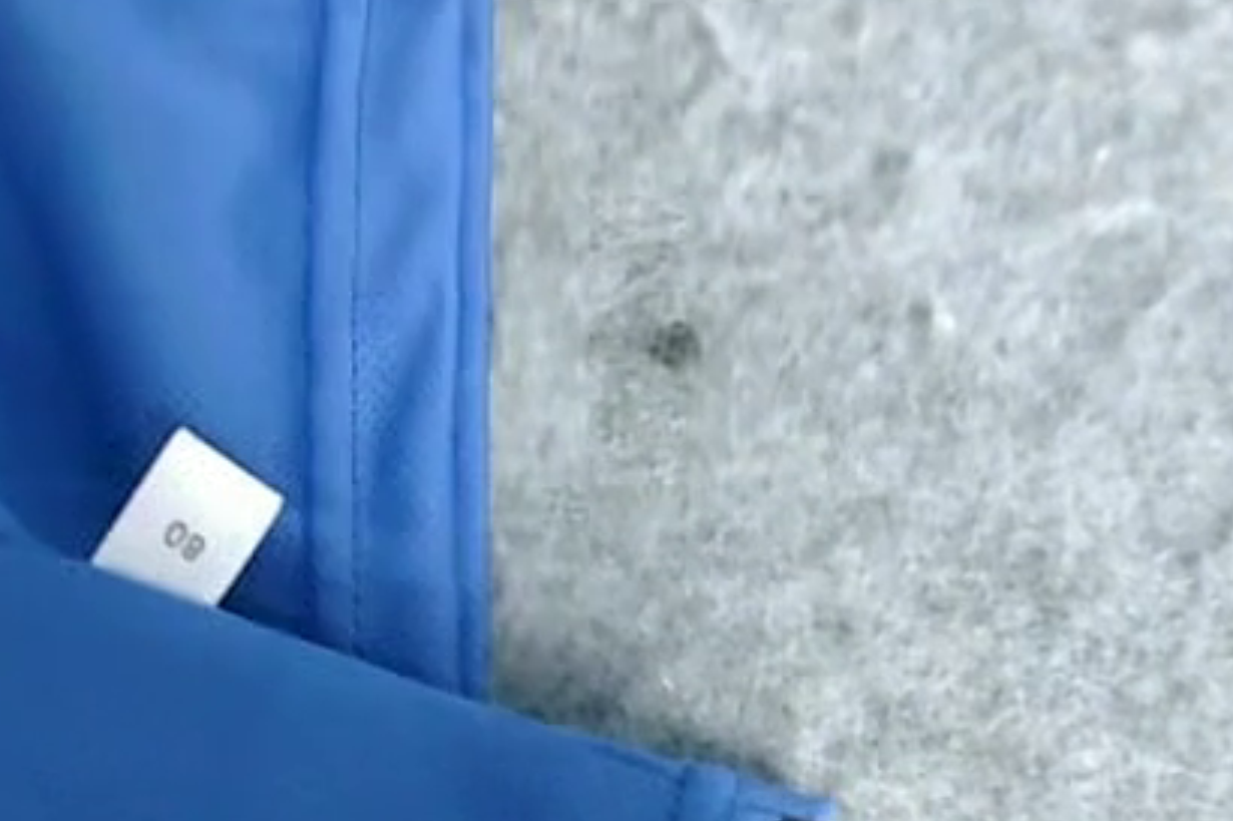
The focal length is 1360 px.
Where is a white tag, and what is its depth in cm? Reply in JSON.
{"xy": [190, 518], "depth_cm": 16.5}
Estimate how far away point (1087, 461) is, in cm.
16.0
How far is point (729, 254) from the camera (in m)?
0.17
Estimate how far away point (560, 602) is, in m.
0.17
